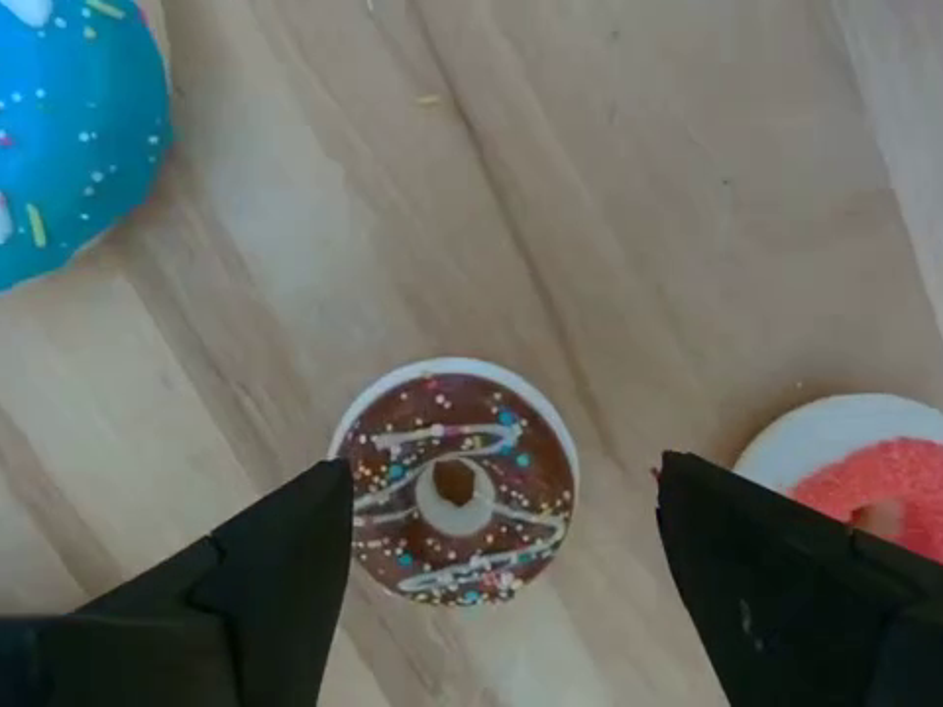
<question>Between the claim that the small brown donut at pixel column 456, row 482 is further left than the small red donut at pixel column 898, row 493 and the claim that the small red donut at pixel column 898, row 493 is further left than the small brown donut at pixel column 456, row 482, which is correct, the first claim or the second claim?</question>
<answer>the first claim</answer>
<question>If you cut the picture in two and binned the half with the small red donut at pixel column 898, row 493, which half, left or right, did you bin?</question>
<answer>right</answer>
